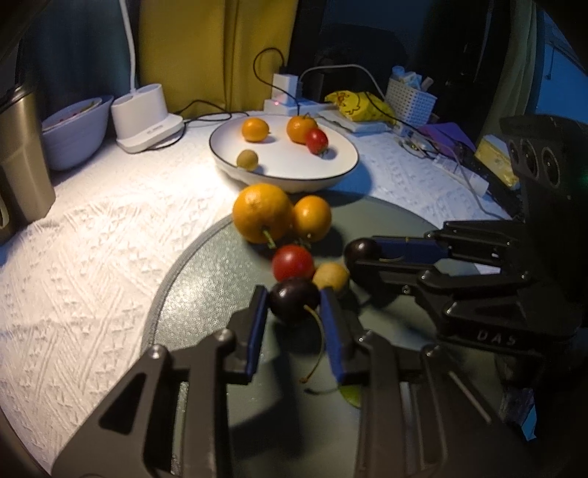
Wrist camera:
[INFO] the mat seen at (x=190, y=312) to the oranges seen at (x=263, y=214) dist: 7.9 centimetres
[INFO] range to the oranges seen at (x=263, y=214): 14.3 centimetres
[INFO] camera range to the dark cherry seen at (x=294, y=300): 11.4 centimetres
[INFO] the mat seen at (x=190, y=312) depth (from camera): 12.7 centimetres
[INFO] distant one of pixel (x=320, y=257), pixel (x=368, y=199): Pixel (x=368, y=199)
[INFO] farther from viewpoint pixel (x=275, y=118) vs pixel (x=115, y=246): Pixel (x=275, y=118)
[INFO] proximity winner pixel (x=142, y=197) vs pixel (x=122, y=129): Pixel (x=142, y=197)
